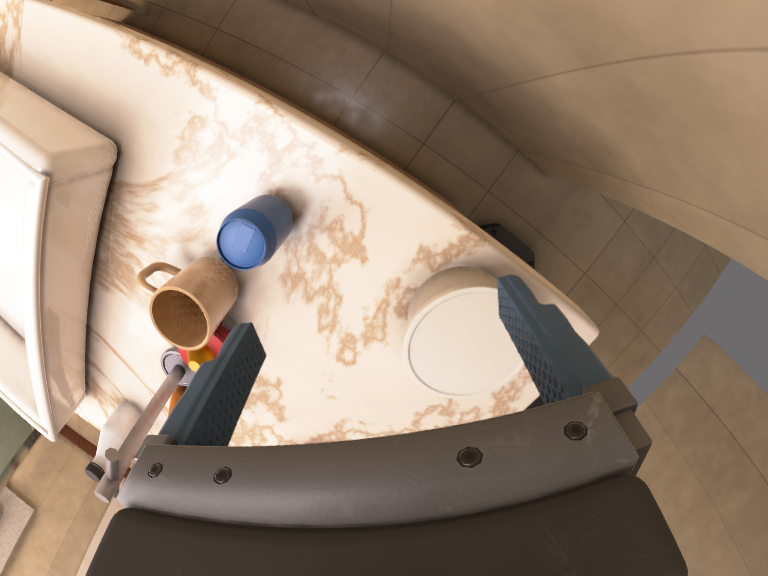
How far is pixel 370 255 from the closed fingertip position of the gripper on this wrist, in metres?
0.230

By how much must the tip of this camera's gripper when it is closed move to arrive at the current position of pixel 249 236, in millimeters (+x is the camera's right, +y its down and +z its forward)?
(-108, -57, 123)

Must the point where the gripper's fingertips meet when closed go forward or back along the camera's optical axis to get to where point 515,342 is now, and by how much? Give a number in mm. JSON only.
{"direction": "back", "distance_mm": 27}

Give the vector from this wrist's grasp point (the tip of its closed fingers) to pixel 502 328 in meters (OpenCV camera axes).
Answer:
(0.123, 0.026, 0.181)

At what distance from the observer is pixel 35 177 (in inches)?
7.64

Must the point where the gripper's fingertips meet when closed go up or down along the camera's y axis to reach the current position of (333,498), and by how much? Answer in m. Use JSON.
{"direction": "down", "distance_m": 0.023}

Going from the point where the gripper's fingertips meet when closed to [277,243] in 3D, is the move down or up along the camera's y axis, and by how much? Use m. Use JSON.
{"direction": "up", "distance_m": 0.053}

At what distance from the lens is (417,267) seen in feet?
1.264

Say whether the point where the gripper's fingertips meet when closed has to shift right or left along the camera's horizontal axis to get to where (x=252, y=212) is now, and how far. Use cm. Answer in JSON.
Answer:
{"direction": "left", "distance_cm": 10.7}

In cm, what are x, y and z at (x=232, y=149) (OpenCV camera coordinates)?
(-15.9, -14.5, 32.4)

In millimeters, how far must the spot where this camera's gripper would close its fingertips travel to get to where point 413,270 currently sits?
238

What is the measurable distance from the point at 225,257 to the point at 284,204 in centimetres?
8.5

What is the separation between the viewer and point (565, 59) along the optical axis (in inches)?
14.20

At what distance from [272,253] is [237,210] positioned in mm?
49

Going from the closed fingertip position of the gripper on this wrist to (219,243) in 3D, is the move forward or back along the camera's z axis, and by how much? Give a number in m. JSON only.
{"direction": "forward", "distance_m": 0.126}

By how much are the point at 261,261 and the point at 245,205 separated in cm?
5.5

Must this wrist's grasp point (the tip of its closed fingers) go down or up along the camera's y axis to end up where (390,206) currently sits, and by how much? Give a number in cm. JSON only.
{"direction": "up", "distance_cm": 9.8}

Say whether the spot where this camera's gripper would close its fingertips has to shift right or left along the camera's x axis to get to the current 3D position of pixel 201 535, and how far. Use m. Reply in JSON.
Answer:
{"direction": "left", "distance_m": 0.029}

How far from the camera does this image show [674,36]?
0.556 ft

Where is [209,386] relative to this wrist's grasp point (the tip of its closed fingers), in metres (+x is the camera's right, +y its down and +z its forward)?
(-0.059, 0.022, -0.040)
